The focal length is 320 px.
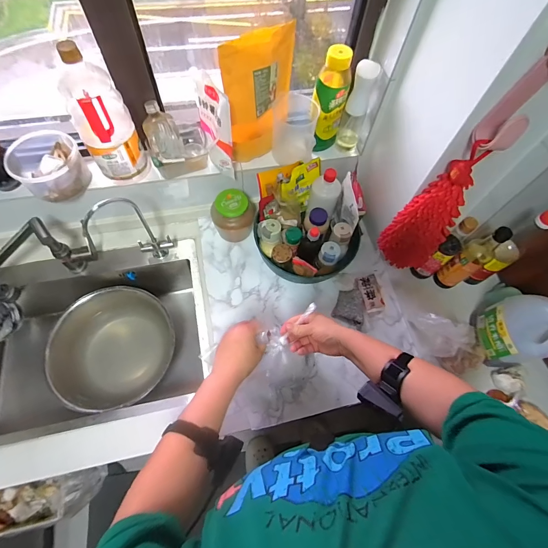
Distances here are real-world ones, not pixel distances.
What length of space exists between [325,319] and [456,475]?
35.3 centimetres

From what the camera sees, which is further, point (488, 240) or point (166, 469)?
point (488, 240)

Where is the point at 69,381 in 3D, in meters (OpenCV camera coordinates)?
(-0.536, 0.283, 0.829)

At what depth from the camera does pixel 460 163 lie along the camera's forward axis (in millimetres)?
580

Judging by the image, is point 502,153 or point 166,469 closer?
point 166,469

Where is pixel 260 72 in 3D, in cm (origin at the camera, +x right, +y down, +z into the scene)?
(-2.8, -41.1, 64.4)

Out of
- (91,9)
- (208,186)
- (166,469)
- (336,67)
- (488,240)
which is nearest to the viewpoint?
(166,469)

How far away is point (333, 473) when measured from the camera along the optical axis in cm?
30.4

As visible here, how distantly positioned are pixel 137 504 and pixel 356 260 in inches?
28.35

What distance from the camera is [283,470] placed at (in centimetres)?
32.1

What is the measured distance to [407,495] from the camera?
0.856 feet

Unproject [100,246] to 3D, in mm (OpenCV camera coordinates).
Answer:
(-482, -76, 880)

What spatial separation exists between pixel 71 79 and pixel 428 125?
0.68 meters

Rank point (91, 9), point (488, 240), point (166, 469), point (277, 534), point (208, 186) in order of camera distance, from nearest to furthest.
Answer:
point (277, 534), point (166, 469), point (91, 9), point (488, 240), point (208, 186)

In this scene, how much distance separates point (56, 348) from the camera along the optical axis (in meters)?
0.82

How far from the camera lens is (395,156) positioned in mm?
756

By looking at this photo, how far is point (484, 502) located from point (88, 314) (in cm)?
91.9

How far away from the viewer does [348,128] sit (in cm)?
86.3

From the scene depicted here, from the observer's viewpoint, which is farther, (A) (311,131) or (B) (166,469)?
(A) (311,131)

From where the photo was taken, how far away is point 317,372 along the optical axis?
762 millimetres

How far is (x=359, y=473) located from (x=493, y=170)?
0.75 metres

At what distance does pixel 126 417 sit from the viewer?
2.300 feet

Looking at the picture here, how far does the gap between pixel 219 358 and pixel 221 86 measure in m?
0.52
